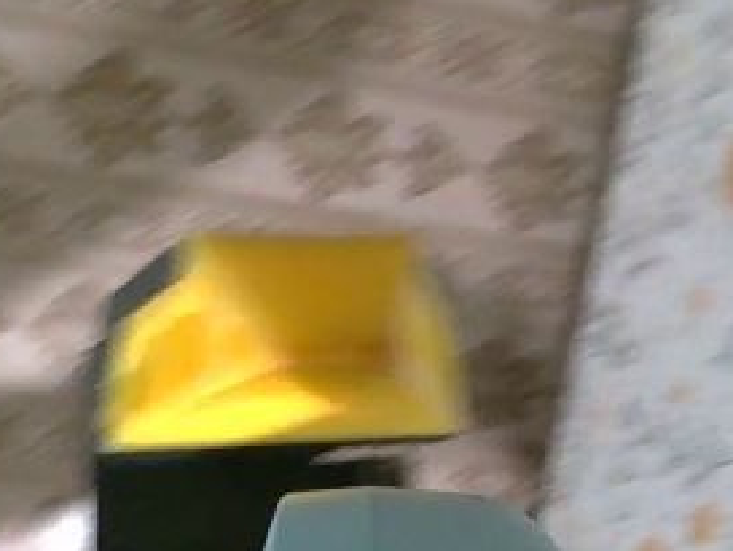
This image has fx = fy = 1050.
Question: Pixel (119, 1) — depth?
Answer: roughly 635 mm

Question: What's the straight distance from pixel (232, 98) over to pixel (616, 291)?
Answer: roughly 262 mm

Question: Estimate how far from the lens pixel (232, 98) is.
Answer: roughly 656 mm

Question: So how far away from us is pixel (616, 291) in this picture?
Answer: roughly 591 mm

